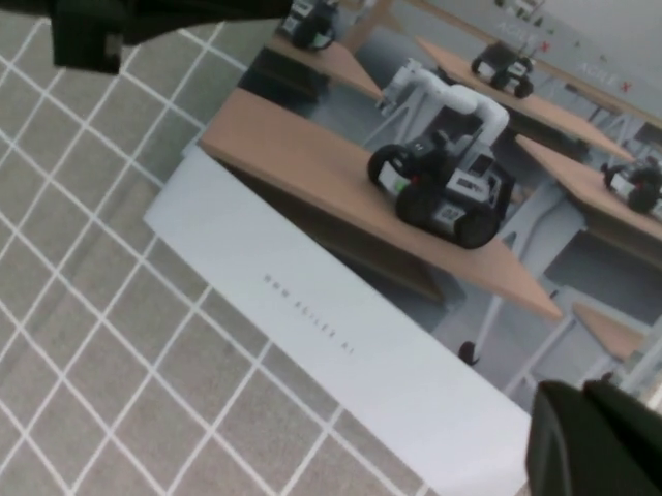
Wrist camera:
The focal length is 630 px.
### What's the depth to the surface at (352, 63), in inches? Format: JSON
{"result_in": 13.0}

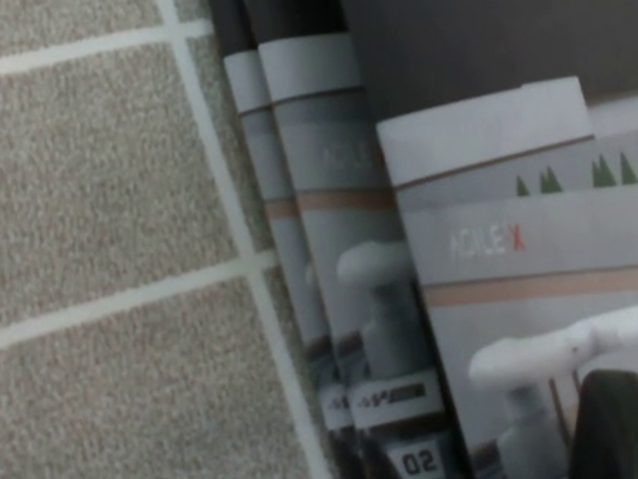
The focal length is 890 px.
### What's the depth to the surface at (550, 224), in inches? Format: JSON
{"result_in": 4.4}

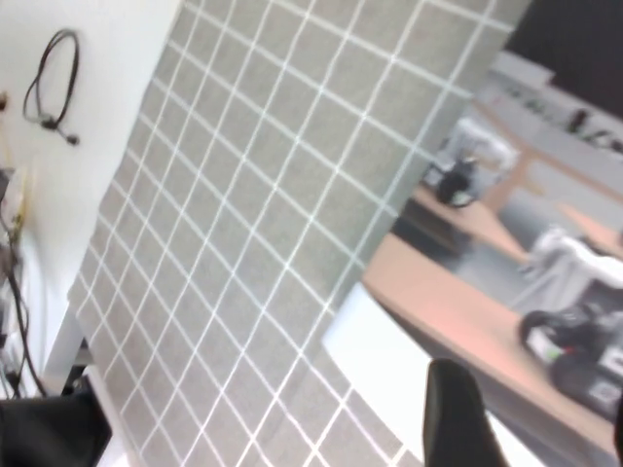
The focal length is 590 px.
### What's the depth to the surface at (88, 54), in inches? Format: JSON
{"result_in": 26.7}

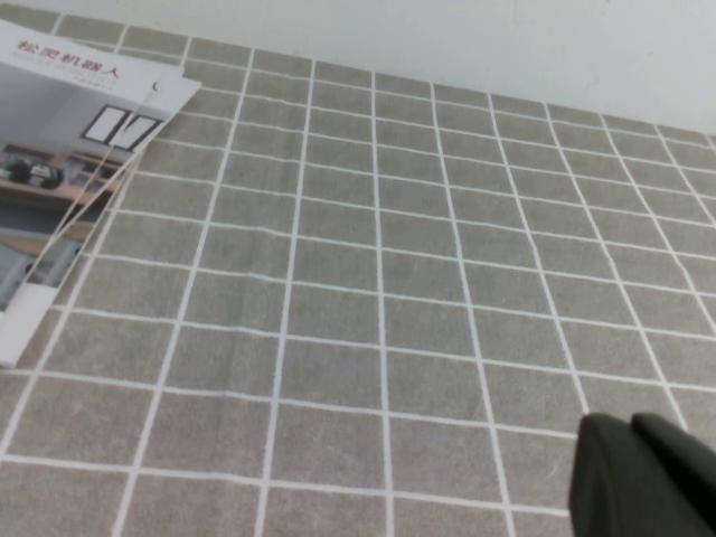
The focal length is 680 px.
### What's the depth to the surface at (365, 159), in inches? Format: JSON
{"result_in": 15.2}

